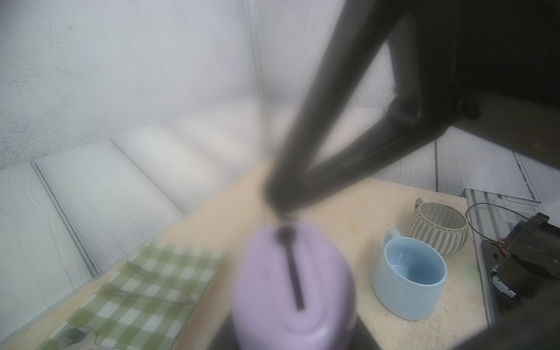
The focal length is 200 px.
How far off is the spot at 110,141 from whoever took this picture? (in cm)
about 43.3 cm
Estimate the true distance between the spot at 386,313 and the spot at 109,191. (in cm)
about 60.8 cm
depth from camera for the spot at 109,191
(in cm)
about 43.7 cm
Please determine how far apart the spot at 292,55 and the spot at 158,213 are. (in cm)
about 62.9 cm
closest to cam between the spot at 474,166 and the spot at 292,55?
the spot at 474,166
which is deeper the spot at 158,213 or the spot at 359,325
the spot at 158,213
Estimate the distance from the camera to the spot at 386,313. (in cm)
about 33.1 cm
